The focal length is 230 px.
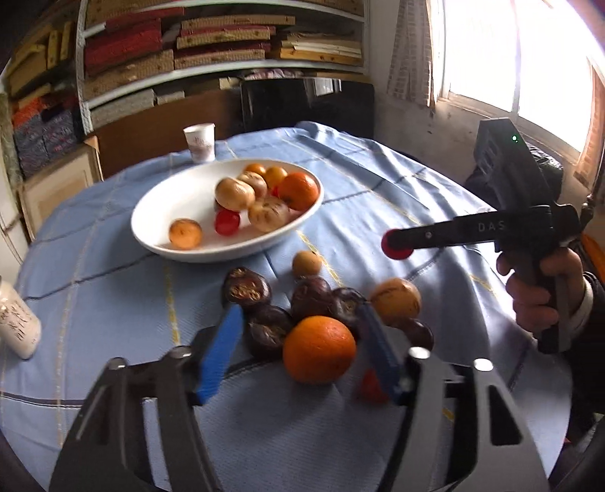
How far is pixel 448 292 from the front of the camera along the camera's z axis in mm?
202

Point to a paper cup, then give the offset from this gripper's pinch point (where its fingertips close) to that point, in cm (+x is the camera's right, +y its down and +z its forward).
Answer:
[200,141], offset (-21.8, -27.4, 31.4)

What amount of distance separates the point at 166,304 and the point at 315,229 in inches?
7.44

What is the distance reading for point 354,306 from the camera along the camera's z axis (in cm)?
17.5

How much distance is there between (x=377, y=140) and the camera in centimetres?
160.1

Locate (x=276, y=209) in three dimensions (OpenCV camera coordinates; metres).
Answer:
(-0.024, -0.041, 0.239)

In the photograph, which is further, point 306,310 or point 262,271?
point 262,271

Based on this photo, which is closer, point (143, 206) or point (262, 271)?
point (262, 271)

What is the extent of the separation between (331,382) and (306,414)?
3.0 cm

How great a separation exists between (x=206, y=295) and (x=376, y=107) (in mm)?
1817

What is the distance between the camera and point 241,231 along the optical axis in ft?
0.85

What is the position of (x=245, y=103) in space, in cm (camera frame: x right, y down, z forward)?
(-29.2, -80.3, 107.5)

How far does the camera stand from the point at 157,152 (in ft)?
3.39

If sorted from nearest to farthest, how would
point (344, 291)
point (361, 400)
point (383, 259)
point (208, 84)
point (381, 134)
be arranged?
1. point (361, 400)
2. point (344, 291)
3. point (383, 259)
4. point (208, 84)
5. point (381, 134)

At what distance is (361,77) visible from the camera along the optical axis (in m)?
1.35

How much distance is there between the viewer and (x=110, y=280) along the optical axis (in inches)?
8.19

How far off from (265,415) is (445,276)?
8.74 inches

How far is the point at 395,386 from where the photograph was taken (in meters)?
0.06
